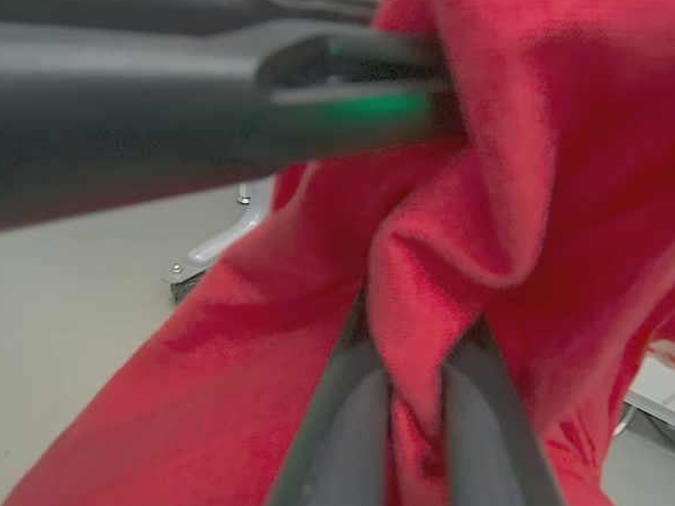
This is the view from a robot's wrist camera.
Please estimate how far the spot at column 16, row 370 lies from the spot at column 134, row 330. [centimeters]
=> 14.4 centimeters
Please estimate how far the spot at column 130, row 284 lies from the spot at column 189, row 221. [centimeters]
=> 20.0 centimeters
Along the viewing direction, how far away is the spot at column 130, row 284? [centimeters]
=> 91.7 centimeters
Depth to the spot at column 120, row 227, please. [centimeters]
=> 105.1 centimeters
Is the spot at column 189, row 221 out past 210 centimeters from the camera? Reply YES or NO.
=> NO
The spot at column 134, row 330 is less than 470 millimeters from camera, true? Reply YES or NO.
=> NO
